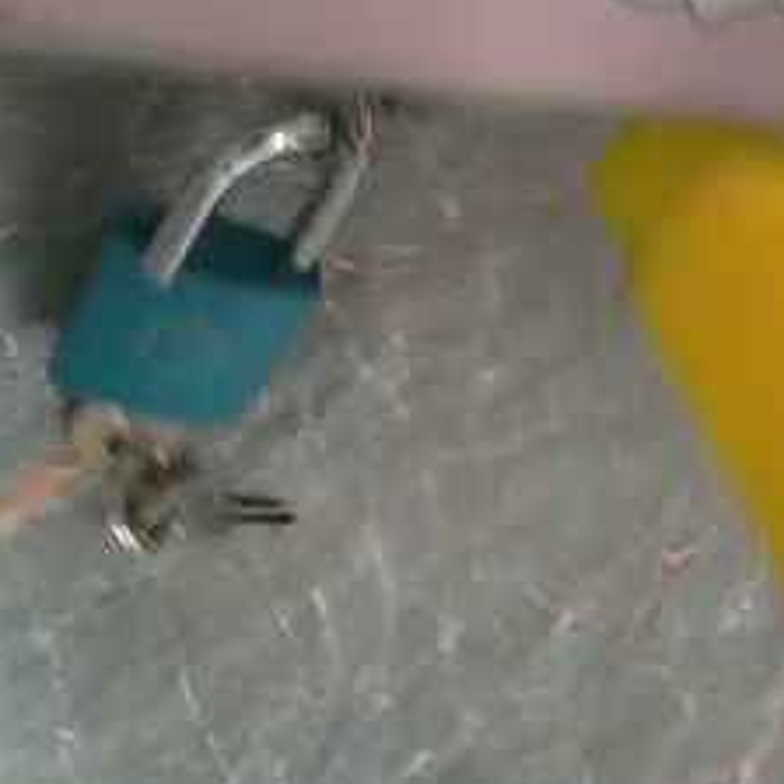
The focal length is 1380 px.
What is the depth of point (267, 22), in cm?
8.8
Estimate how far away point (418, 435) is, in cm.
22.2
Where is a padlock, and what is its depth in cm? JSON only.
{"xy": [197, 302], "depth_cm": 15.4}
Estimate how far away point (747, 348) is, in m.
0.111
